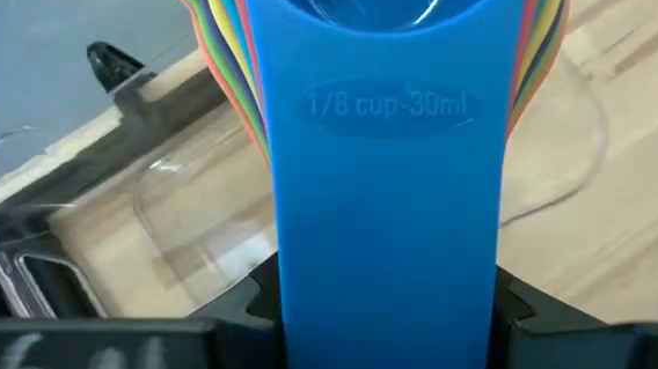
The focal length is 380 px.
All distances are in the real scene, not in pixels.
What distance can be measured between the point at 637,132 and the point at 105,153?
0.371 m

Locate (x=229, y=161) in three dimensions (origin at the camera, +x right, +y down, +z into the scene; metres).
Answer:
(-0.072, -0.017, 0.274)

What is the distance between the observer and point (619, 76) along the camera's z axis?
0.834ft

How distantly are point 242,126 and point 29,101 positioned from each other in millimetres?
178

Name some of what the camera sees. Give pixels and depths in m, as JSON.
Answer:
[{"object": "nested cups", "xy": [371, 39], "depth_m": 0.049}]

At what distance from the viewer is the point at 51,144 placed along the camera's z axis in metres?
0.263

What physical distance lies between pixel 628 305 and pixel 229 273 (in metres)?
0.274

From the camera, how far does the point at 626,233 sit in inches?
9.75

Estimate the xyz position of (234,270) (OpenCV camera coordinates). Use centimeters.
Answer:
(-6.7, 6.1, 26.9)

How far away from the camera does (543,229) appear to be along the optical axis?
0.252 m

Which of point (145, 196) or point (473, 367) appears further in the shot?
point (145, 196)

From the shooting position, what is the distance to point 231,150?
0.900 feet

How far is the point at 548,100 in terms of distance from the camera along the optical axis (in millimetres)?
257

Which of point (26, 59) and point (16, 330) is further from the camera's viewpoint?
point (26, 59)

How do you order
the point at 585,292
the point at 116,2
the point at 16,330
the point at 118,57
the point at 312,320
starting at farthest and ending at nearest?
the point at 116,2 > the point at 118,57 > the point at 585,292 > the point at 312,320 > the point at 16,330

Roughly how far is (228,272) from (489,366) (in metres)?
0.229

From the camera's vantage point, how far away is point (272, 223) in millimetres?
268

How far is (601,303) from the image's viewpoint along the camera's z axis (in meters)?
0.246
